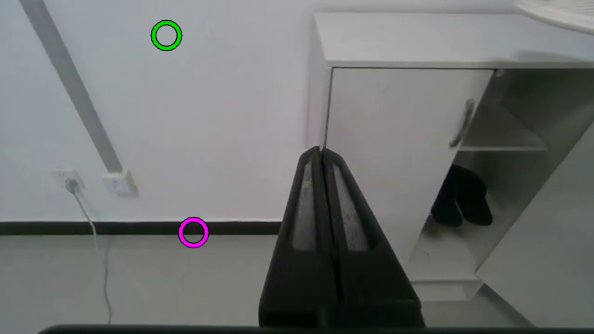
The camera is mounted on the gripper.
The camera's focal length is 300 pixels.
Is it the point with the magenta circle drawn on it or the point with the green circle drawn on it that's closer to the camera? The point with the green circle drawn on it.
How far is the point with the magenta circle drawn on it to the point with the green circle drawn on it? 72.8 cm.
